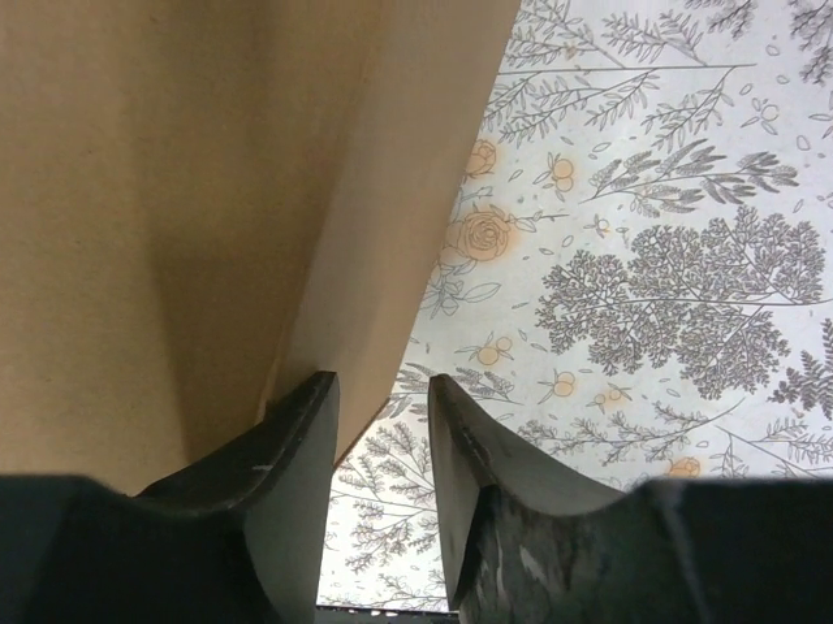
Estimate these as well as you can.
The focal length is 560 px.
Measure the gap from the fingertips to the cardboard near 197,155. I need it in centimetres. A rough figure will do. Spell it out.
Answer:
Seven centimetres
